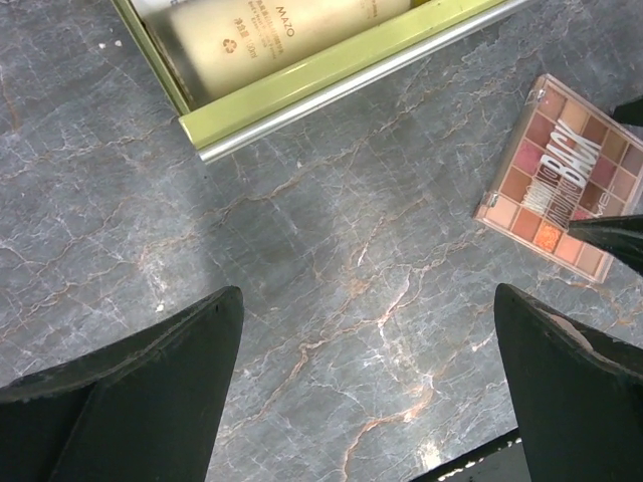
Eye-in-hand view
Operator: Moving at the same steady speed straight from the camera, which could the gripper reach first, the beige bottle seen at (228, 40) or the palette?
Robot: the beige bottle
Operator: A tight bounding box around the palette must grow to also include the beige bottle seen at (228, 40). Which side edge has to be pushed outward, the right or left one?
Robot: left
Operator: If each object's y is its pixel distance from the top edge of the image, which is nearer zero, the palette or the beige bottle seen at (228, 40)?
Robot: the beige bottle
Operator: If a flash went off at the camera, which object would its light reach first, the palette or the beige bottle seen at (228, 40)?
Robot: the beige bottle
Operator: To carry something from the beige bottle seen at (228, 40) over to the palette, which direction in the camera image does the arm travel, left or right?
Robot: right
